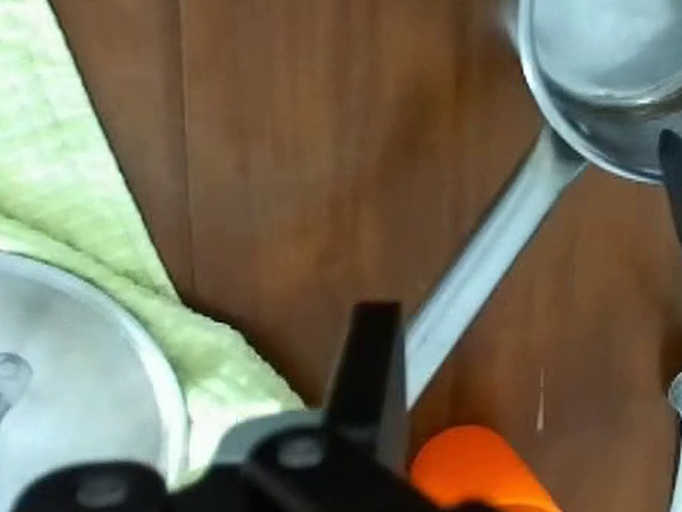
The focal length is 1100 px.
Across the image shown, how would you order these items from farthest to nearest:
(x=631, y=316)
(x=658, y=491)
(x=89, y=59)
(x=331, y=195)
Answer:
(x=658, y=491)
(x=631, y=316)
(x=331, y=195)
(x=89, y=59)

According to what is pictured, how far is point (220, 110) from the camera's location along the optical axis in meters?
0.510

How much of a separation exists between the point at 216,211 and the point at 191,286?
0.132 ft

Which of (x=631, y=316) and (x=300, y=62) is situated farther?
(x=631, y=316)

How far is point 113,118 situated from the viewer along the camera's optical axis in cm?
50.5

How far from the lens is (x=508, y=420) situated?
607 mm

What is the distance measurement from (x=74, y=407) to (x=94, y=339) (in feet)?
0.113

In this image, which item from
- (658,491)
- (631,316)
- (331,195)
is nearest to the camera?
(331,195)

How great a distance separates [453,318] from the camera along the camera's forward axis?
46.6 cm

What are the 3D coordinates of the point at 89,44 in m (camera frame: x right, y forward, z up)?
(-0.106, 0.491, 0.091)

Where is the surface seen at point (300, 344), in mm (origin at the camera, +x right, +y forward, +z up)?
(-19, 567, -44)

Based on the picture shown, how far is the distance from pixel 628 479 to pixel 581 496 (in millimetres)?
29

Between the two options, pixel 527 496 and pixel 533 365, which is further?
pixel 533 365

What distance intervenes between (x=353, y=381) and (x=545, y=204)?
0.343 m

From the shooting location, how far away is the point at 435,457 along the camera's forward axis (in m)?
0.591

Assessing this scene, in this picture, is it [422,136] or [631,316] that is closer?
[422,136]

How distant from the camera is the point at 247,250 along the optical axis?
0.541 m

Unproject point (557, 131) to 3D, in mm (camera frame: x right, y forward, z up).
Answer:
(89, 444, 51)

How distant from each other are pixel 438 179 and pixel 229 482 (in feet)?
1.404

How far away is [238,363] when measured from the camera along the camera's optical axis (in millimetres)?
538

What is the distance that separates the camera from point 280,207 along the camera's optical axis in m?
0.534

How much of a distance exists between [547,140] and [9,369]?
10.19 inches

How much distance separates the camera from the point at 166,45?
494 mm
